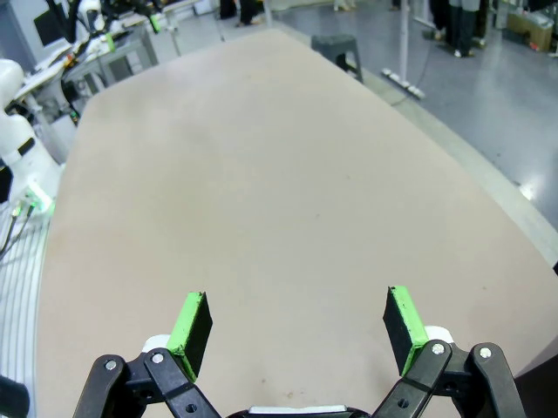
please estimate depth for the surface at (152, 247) The depth is 36.7 cm.
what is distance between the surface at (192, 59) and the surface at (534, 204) About 168.7 cm.
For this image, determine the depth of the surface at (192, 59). Roughly 77.5 cm.
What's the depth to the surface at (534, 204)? 127.8 cm.
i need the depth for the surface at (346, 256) 31.8 cm.
